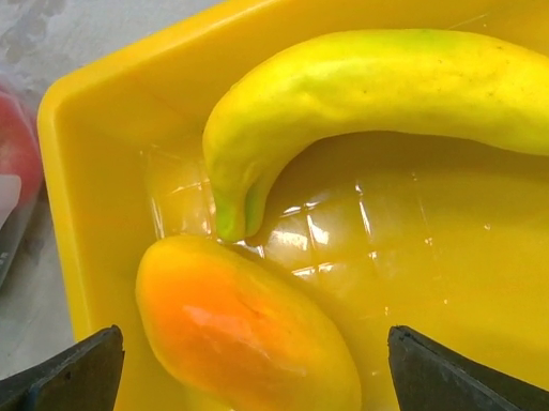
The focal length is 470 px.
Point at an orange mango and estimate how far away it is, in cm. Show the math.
Location: (244, 339)
Edge pixels: (215, 396), (287, 282)
Apparent span = sqrt((287 - 215)^2 + (396 - 282)^2) = 135 px
True span: about 5.5 cm
Depth = focal length * true span / apparent span = 470 * 5.5 / 135 = 19.1 cm
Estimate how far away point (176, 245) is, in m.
0.202
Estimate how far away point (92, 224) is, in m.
0.213
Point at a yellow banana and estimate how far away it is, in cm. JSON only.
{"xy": [417, 80], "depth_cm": 14.2}
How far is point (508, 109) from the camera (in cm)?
13.8
